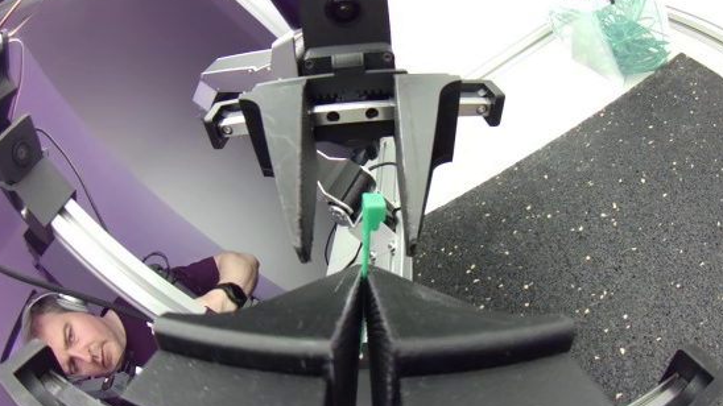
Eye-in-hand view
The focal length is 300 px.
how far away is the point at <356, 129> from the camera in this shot The distance from the camera to the point at <356, 129> is 15.6 centimeters.
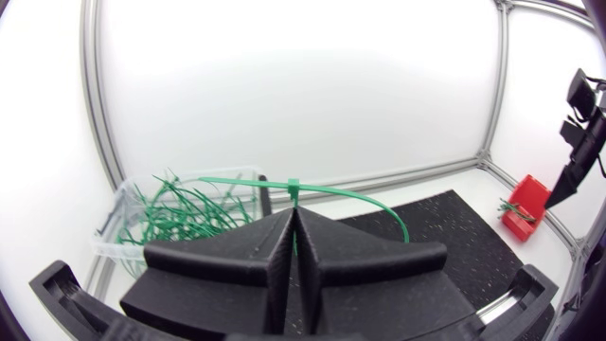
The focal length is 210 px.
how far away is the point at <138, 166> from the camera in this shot The distance from the camera to the point at <138, 166> is 44.4 centimeters.
